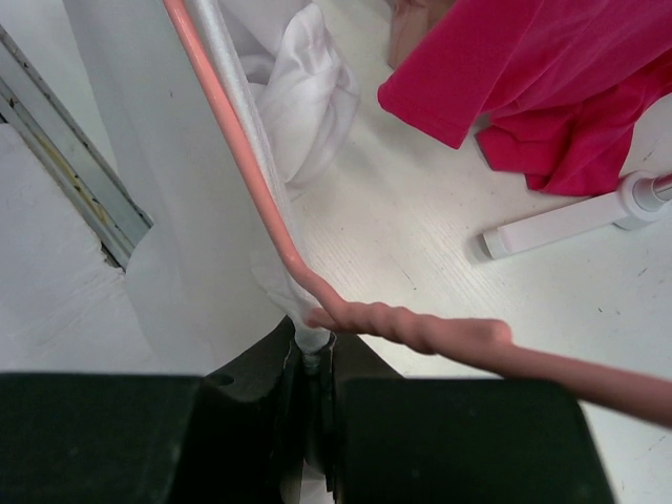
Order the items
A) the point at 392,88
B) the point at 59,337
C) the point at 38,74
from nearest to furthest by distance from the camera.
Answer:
the point at 392,88 → the point at 59,337 → the point at 38,74

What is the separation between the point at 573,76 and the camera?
11.81 inches

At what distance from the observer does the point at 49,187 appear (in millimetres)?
353

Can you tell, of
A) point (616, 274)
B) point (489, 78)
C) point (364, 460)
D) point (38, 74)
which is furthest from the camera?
point (616, 274)

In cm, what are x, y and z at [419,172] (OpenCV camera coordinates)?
(8.3, -8.6, 41.2)

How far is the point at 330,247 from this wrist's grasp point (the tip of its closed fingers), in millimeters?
240

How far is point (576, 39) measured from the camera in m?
0.247

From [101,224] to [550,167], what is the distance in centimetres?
43.3

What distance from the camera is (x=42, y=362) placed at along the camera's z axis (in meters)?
0.335

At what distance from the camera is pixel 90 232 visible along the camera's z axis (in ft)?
1.159

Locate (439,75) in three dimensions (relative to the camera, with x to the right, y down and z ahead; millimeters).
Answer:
(63, -111, 249)

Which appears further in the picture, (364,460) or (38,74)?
(38,74)

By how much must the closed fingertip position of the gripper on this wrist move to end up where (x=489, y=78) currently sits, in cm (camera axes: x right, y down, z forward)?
(9.4, -11.9, 8.3)

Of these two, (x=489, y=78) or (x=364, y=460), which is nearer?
(x=364, y=460)

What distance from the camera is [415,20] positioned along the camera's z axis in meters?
0.398

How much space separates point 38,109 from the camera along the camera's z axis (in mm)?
367

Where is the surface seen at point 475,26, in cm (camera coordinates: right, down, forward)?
(7.3, -12.1, 21.3)

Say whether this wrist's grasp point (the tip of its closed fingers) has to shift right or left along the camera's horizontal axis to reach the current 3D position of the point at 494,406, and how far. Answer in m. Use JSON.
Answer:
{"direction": "right", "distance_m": 0.019}

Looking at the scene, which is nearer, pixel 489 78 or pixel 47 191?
pixel 489 78

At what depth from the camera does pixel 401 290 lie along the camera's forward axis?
39.3 cm

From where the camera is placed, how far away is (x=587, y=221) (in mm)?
413

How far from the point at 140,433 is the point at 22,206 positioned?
0.409m

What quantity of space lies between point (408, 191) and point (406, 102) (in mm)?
136

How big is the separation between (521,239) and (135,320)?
36.1 cm

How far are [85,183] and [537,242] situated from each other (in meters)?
0.425

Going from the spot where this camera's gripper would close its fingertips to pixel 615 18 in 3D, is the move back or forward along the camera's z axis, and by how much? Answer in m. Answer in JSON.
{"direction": "forward", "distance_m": 0.087}

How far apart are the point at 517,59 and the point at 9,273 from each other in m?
0.417
